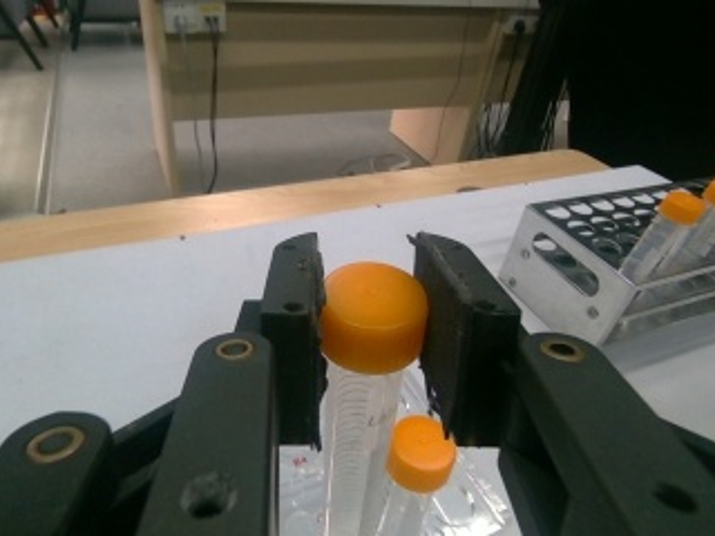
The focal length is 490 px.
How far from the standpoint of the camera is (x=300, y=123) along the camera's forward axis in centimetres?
239.6

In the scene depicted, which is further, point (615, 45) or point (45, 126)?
point (45, 126)

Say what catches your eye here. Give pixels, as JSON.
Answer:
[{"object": "clear tube", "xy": [374, 316]}]

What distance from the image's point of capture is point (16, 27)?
100.46 inches

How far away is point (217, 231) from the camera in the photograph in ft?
1.41

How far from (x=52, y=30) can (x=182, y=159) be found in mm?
2540

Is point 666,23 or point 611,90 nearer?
point 666,23

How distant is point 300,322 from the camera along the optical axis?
7.8 cm

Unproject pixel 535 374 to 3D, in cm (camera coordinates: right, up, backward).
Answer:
(2.4, -1.5, -7.0)

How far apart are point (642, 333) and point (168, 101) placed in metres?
1.41

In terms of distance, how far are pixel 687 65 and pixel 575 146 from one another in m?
0.39

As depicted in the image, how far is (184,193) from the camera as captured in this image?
1708mm

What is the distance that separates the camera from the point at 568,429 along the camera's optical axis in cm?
5.9

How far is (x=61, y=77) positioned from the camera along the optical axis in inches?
103.31

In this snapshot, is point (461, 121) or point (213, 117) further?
point (461, 121)

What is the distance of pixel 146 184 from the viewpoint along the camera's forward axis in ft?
5.86

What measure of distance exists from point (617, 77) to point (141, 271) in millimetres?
1395

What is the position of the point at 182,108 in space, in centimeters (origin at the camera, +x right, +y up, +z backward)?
(-54.1, 49.2, -144.4)
